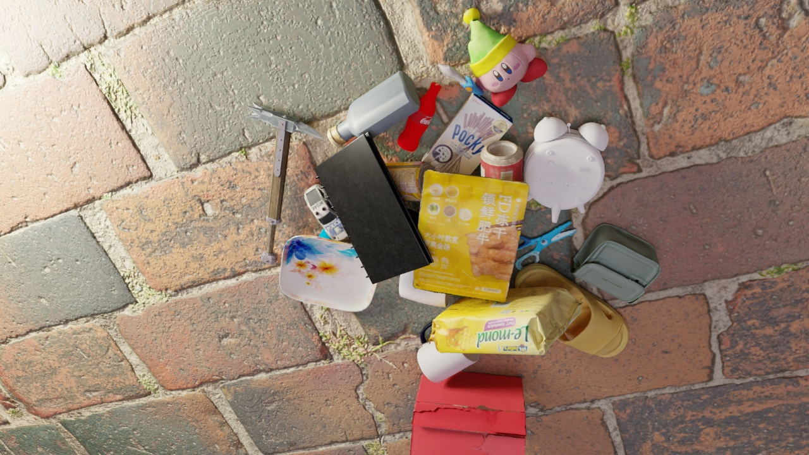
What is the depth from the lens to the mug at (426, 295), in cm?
109.7
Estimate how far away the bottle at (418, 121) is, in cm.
95.0
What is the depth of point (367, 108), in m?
0.922
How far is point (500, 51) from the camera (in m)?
0.829
